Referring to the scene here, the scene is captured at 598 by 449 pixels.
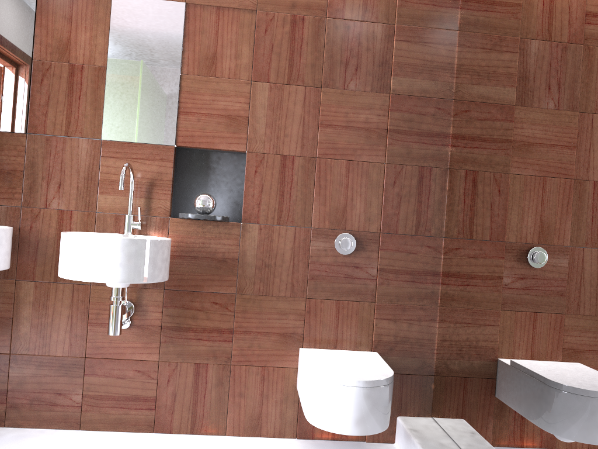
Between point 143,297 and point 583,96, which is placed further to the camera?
point 143,297

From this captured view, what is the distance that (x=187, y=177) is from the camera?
2410mm

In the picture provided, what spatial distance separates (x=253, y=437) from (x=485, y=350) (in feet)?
3.61

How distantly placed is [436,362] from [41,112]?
207cm

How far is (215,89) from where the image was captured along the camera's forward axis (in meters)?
2.31

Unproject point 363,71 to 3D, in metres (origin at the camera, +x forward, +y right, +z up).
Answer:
(2.36, 0.29, 0.70)

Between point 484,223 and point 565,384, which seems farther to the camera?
point 484,223

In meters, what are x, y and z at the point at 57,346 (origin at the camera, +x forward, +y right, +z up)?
(2.25, -1.05, -0.53)

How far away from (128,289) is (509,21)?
6.13ft

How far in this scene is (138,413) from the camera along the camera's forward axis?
228 centimetres

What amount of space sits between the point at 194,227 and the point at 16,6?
1.22m

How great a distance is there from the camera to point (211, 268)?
2305 mm

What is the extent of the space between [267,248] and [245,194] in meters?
0.26

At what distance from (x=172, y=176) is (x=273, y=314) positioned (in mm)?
759

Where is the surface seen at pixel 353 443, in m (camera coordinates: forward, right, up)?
(2.33, 0.24, -0.98)

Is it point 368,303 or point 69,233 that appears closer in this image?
point 69,233

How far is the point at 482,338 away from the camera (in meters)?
1.92

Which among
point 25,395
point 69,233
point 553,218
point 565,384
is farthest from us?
point 25,395

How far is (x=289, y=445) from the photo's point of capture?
226cm

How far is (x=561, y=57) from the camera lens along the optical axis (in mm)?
1530

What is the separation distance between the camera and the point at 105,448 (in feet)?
6.90

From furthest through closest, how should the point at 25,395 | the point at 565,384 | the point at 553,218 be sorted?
1. the point at 25,395
2. the point at 553,218
3. the point at 565,384

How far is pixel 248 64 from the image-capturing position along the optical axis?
2320 mm
